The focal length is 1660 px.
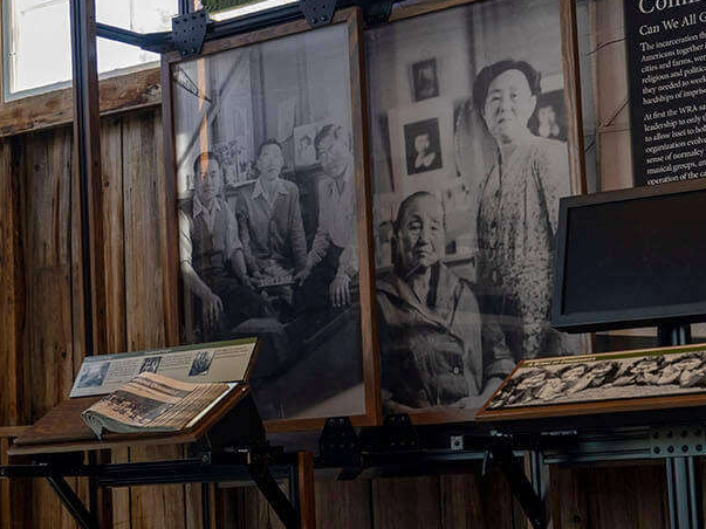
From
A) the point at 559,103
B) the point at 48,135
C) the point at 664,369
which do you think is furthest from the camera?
the point at 48,135

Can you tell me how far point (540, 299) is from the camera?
6.24 m

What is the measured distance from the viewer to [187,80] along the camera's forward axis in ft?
23.3

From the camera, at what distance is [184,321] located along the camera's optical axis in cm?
700

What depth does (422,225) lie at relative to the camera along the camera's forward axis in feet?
21.4

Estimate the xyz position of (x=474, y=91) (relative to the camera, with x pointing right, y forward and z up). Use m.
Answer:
(0.46, 6.43, 0.66)

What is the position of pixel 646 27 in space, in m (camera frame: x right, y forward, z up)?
(1.04, 6.03, 0.84)

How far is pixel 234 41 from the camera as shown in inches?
274

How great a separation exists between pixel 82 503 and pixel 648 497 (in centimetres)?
224

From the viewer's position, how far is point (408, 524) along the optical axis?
674 cm

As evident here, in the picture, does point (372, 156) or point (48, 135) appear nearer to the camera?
point (372, 156)

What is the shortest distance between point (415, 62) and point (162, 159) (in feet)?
4.85

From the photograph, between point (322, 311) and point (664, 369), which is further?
point (322, 311)

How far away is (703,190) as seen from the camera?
5314 mm

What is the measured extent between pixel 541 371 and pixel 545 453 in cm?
26

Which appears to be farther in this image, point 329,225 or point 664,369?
point 329,225

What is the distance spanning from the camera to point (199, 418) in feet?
18.3

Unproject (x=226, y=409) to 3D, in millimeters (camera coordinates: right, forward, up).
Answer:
(-434, 5653, -496)

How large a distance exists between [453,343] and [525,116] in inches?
35.4

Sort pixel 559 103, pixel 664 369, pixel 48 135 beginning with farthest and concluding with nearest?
pixel 48 135 > pixel 559 103 > pixel 664 369

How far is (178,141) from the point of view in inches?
279

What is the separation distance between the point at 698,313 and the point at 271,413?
212cm

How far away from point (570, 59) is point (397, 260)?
1.05 m
